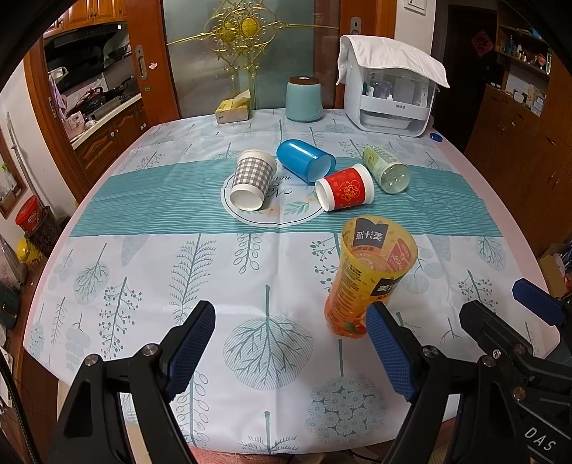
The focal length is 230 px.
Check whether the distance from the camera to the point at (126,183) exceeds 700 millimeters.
No
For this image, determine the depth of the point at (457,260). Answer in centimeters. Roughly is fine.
Roughly 29 centimeters
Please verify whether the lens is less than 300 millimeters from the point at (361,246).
Yes
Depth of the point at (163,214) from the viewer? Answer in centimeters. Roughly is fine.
Roughly 37 centimeters
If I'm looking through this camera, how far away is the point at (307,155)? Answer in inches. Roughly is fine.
Roughly 15 inches
